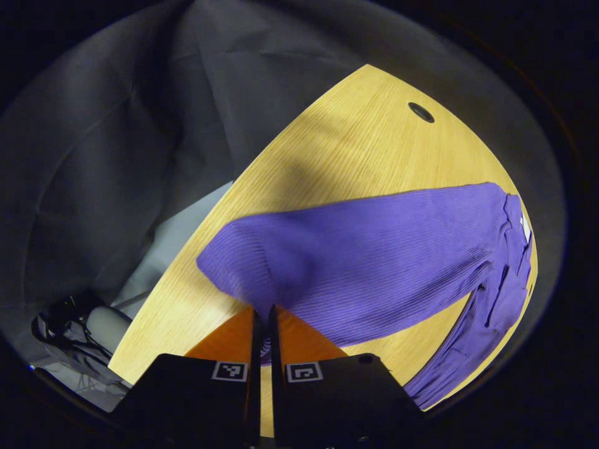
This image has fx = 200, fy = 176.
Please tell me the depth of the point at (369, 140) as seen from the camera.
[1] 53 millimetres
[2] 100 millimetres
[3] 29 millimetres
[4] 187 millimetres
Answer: 4
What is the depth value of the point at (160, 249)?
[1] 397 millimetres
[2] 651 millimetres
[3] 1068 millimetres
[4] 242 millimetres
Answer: 2
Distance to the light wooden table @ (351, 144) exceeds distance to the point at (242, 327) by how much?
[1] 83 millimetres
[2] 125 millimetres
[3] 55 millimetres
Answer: 1
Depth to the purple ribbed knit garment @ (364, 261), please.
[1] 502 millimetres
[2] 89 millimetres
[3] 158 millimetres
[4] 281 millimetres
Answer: 3
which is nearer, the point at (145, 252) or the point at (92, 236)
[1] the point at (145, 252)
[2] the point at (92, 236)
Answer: 2
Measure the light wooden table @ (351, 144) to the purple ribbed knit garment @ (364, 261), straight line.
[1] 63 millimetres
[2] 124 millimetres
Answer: 2
